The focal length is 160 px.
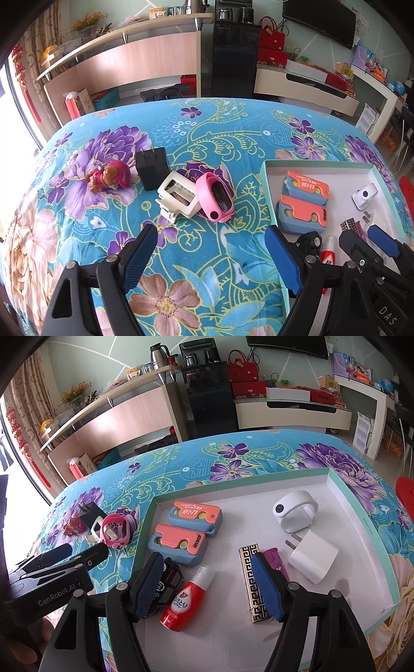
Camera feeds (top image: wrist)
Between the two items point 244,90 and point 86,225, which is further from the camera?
point 244,90

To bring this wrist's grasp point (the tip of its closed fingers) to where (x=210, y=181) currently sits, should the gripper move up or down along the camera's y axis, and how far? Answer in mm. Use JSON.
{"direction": "up", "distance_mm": 35}

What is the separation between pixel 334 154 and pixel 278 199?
19.8 centimetres

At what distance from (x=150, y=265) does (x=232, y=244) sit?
9.3cm

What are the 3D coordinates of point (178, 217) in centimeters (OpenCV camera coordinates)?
(-3.8, 4.2, 18.6)

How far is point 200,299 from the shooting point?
0.128 m

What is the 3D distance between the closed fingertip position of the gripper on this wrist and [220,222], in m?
0.037

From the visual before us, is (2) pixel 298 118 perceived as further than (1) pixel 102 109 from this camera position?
No

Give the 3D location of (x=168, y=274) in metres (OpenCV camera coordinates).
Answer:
(-0.043, 0.097, 0.143)

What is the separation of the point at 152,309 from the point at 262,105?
0.429 metres

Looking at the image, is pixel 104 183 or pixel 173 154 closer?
pixel 104 183

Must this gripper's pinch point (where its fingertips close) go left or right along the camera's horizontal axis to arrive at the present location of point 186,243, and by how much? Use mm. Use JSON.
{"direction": "left", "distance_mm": 26}

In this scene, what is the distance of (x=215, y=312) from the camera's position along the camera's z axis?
119 mm

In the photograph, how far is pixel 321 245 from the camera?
0.423 ft

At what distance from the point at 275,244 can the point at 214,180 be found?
0.124 meters

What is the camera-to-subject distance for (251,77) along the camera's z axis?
3.285 ft

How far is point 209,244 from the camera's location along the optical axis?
16.6 cm

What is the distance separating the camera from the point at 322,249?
0.467 feet

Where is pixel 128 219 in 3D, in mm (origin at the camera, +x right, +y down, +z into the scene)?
(-103, 47, 178)

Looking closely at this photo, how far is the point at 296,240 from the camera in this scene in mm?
160

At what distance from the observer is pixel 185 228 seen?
176 mm

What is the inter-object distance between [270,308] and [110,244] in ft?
0.644

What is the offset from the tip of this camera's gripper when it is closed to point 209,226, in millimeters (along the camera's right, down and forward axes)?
(0, 17, 49)

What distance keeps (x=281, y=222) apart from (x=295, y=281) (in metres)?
0.111

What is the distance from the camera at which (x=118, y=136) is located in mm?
277

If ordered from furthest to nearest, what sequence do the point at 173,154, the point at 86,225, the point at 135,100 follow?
the point at 135,100, the point at 173,154, the point at 86,225

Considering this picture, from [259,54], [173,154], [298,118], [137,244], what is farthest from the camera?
[259,54]
